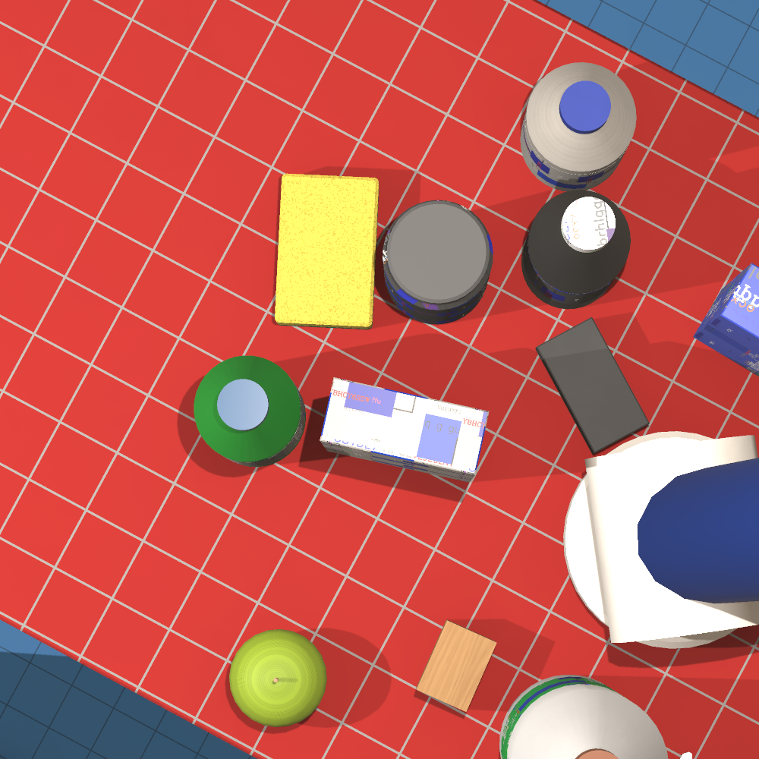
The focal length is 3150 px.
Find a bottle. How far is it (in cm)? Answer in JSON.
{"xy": [250, 411], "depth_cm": 184.2}
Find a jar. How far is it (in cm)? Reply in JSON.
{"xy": [437, 261], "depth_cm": 186.1}
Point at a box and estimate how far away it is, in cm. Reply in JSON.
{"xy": [403, 429], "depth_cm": 181.9}
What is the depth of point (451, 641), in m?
1.954
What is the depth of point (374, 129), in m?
2.007
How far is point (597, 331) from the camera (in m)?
1.974
